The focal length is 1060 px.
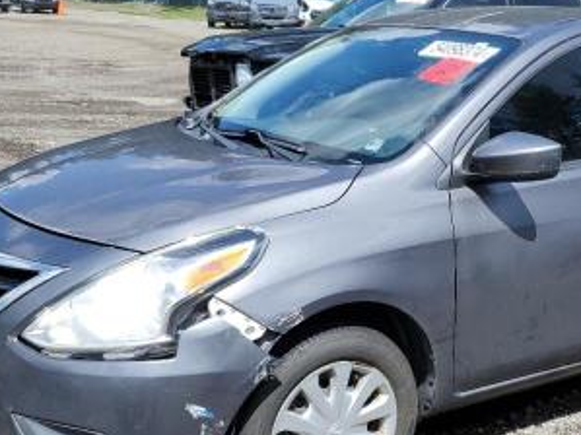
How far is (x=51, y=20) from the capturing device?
157ft

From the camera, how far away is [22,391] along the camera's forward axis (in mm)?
3226

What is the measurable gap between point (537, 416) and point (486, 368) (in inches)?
31.5

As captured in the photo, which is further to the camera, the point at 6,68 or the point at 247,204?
the point at 6,68

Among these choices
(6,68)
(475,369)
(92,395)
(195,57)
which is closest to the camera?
(92,395)

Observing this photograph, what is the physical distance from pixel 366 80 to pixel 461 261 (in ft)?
3.35

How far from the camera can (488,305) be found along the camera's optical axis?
3772mm

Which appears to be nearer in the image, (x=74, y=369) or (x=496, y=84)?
(x=74, y=369)

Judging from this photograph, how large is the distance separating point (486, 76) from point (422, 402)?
1241 millimetres

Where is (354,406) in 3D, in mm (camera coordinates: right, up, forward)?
(213, -634, 3519)

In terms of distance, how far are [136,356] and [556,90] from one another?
198cm

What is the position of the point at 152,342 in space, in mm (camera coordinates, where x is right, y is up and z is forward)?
(-401, -369, 3160)

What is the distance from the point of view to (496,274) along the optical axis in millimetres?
3770

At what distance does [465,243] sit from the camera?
3.69 meters

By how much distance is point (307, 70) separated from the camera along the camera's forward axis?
4720 mm

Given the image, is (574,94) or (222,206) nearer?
(222,206)

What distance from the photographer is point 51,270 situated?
10.8 feet

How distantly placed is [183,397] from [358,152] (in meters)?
1.19

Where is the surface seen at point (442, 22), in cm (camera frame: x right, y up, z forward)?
(66, 84, 461)

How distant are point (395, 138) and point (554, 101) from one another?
27.7 inches

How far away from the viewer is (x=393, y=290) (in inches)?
138

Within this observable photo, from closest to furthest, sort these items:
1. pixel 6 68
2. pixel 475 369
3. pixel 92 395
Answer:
1. pixel 92 395
2. pixel 475 369
3. pixel 6 68

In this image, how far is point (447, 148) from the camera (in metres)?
3.75
